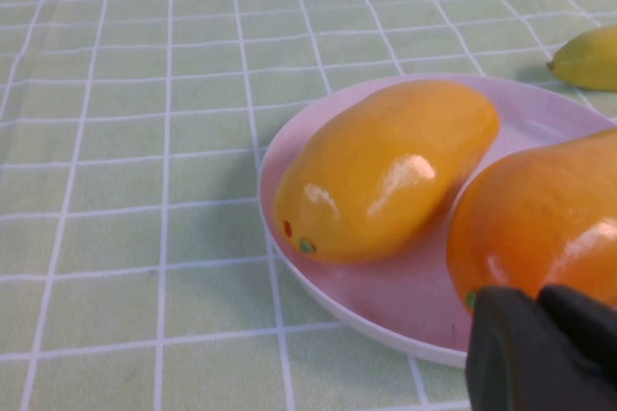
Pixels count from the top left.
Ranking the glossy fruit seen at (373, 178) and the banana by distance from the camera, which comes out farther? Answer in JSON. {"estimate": "banana"}
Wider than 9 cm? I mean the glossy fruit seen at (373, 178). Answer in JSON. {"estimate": false}
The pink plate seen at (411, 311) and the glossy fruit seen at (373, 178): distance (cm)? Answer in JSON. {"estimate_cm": 5.8}
